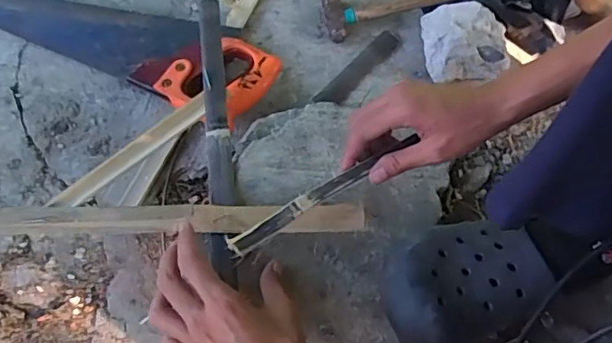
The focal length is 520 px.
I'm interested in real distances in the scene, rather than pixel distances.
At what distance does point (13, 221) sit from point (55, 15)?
334mm

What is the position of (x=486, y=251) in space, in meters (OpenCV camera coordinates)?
(0.173, 0.076, 0.506)

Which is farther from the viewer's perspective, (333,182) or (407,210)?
(407,210)

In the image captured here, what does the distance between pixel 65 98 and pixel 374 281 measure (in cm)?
44.3

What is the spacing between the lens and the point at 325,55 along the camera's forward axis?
26.70 inches

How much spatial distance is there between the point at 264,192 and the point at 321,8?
0.30 meters

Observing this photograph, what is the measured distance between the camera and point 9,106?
0.65 m

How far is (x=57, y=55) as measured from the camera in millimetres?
674

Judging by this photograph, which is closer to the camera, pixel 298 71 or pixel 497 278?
pixel 497 278

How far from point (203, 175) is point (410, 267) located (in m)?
0.27

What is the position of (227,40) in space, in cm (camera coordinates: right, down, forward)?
(-9.6, -15.9, 63.1)

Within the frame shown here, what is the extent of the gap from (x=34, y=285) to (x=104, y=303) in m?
0.08

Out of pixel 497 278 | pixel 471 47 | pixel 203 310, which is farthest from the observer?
pixel 471 47

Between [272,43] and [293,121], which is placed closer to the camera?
[293,121]

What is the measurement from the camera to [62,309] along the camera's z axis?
0.56 m

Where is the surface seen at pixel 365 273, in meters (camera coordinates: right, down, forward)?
(0.060, 0.104, 0.534)

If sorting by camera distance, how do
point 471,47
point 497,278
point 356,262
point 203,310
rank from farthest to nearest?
point 471,47
point 356,262
point 497,278
point 203,310

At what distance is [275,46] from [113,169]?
27.2 cm

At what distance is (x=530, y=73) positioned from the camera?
0.47 m

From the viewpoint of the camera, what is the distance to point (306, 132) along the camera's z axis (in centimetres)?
57.1

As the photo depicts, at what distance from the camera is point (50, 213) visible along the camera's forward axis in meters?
0.49

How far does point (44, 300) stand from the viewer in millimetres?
565

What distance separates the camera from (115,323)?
0.55 metres
